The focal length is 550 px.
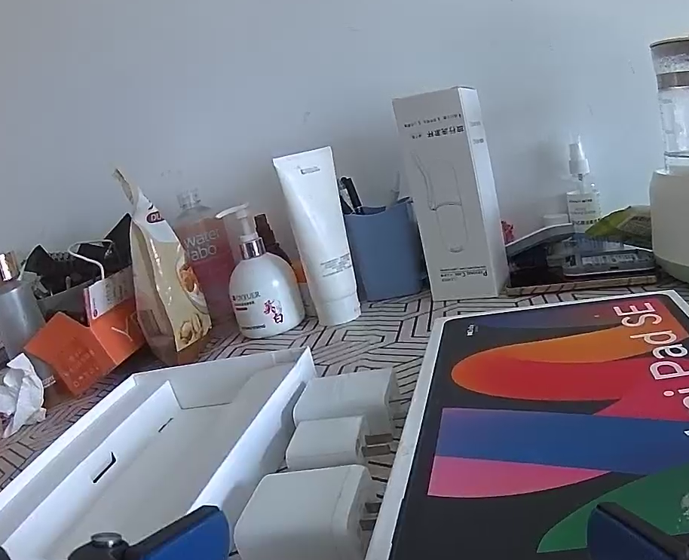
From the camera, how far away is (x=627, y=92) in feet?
1.897

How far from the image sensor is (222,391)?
1.442 ft

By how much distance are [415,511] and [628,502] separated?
0.254 feet

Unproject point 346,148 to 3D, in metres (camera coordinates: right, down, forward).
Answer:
(0.000, -0.160, 0.672)

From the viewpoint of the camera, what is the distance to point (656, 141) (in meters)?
0.580

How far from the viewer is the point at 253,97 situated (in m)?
0.682

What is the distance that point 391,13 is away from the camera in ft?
2.044

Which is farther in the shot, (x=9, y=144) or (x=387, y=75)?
(x=9, y=144)

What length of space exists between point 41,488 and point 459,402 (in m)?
0.268

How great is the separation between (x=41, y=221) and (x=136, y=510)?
0.638 metres

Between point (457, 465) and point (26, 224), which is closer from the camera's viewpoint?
point (457, 465)

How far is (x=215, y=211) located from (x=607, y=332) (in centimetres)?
50.6

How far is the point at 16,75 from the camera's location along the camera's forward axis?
2.443 ft

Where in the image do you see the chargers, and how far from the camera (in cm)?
(307, 519), 22.0 cm

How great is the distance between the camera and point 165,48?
689 millimetres

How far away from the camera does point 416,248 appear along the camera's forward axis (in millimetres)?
627

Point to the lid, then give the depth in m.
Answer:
[567, 425], 0.221 m

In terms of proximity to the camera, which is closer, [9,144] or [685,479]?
[685,479]

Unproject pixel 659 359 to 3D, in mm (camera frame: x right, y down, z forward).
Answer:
(162, 36, 255)
